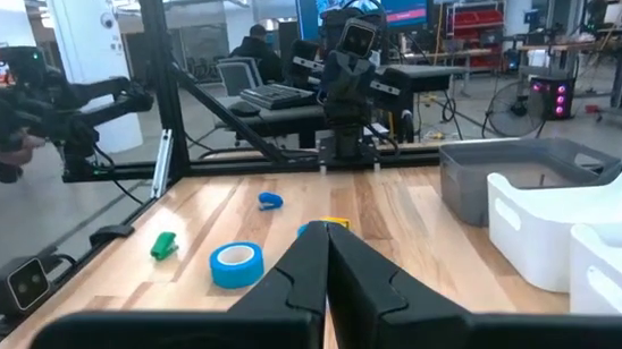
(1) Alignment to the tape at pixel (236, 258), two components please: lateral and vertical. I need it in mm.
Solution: left 77, down 193
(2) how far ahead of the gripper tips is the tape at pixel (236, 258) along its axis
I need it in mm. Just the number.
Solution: 278
